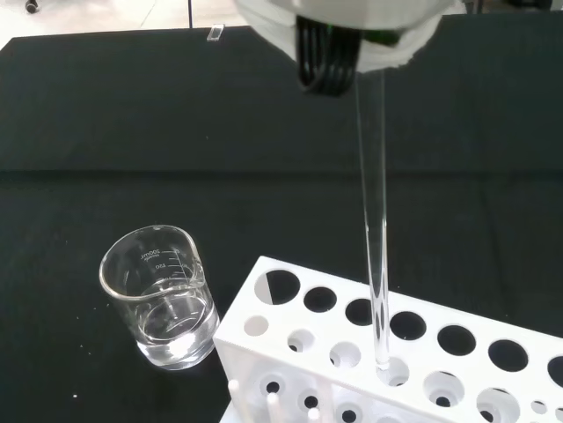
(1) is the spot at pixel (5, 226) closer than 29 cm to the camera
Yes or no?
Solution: no
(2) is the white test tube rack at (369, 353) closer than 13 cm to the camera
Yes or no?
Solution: no
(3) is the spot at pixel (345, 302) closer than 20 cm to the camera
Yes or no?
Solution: no
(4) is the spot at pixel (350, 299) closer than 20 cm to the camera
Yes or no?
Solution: no
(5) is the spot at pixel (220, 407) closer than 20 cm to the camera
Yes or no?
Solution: no
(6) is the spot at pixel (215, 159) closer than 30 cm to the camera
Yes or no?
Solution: no
